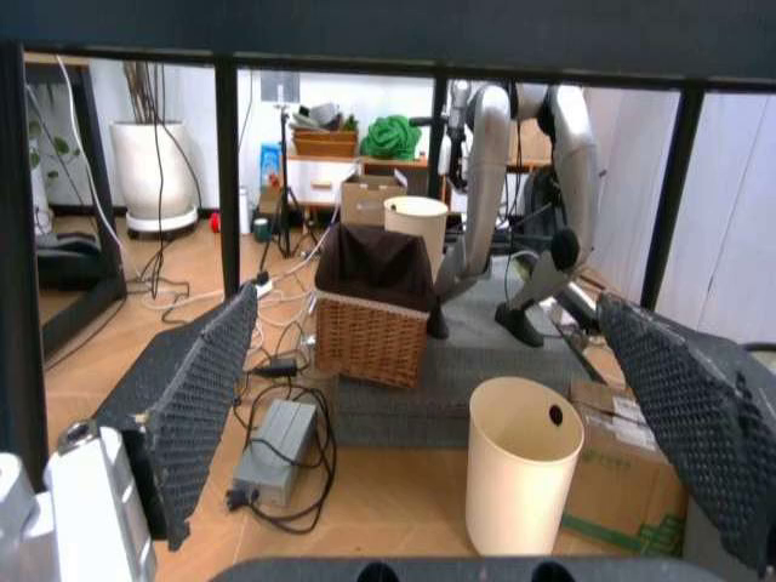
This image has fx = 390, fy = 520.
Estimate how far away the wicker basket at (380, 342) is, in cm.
106.2
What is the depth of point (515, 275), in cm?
184.9
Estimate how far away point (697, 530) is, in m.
0.702
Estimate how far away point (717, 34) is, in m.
0.255
